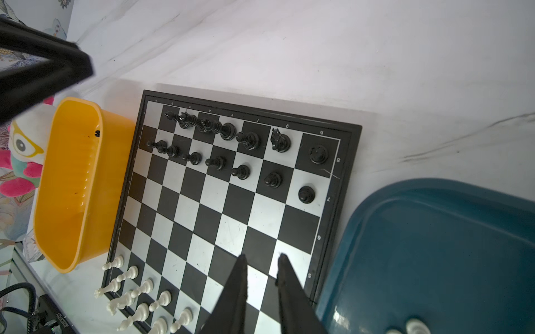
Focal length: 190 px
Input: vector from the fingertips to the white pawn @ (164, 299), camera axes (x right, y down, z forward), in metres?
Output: (-0.122, 0.120, 0.146)
